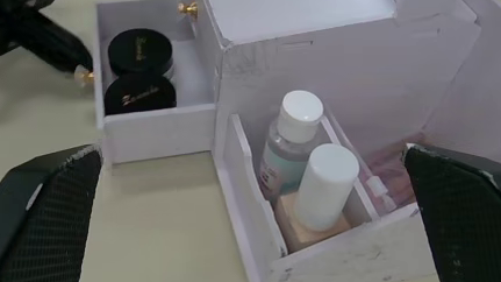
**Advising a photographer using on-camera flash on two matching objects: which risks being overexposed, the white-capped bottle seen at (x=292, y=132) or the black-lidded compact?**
the white-capped bottle

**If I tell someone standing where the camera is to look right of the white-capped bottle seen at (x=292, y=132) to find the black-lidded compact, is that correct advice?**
no

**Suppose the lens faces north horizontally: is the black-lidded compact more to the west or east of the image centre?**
west

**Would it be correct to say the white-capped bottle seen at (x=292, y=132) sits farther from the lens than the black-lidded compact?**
no

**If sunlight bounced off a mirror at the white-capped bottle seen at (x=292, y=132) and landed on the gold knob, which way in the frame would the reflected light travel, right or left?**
left

